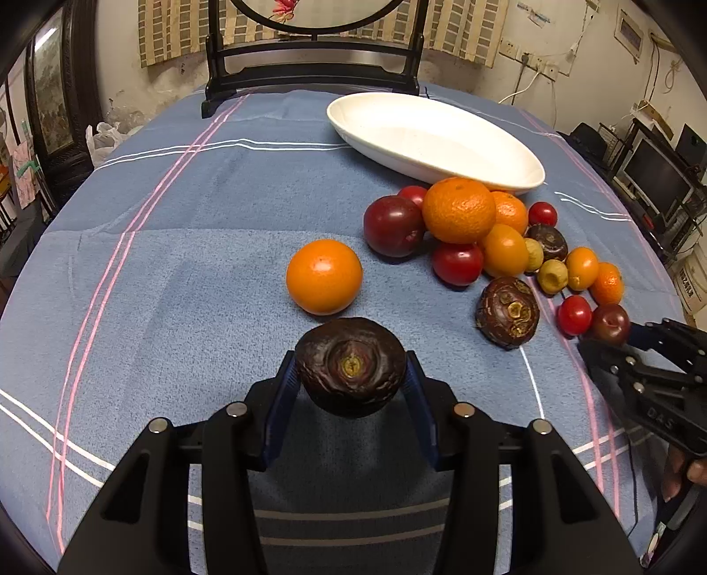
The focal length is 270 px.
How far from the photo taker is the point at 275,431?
0.247ft

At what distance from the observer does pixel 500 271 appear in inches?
6.26

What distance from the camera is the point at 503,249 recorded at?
153mm

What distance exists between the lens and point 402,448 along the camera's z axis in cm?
10.9

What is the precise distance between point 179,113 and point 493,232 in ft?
1.645

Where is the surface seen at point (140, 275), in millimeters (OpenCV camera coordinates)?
(-145, -11, 148)

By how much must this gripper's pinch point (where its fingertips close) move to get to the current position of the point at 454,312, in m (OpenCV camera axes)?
(0.063, -0.022, 0.024)

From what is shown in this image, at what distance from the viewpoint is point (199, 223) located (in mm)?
178

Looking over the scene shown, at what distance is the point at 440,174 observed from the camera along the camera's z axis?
0.185 m

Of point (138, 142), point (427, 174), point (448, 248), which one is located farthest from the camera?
point (138, 142)

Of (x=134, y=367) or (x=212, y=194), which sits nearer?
(x=134, y=367)

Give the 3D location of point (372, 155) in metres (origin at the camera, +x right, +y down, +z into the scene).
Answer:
(0.020, -0.114, 0.208)

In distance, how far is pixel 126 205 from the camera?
0.188m

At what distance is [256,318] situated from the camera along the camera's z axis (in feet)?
0.461

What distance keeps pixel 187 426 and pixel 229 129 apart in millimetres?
338

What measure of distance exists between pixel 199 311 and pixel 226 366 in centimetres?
3.8

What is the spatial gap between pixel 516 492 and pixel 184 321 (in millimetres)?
170

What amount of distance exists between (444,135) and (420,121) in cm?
4.4

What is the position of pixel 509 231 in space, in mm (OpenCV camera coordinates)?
(107, -39, 155)

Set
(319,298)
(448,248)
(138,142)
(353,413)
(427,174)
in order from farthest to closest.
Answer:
(138,142) → (427,174) → (448,248) → (319,298) → (353,413)

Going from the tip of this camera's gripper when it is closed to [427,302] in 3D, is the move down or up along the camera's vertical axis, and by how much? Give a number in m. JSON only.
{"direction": "up", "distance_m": 0.028}

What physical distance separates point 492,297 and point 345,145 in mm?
219

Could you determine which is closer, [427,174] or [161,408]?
[161,408]

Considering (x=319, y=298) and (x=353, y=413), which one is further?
(x=319, y=298)

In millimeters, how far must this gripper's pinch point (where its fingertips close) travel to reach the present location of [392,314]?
37

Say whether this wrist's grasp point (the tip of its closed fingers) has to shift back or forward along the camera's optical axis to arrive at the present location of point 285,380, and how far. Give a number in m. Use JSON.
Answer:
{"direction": "back", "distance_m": 0.034}

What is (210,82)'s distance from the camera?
30.9 centimetres
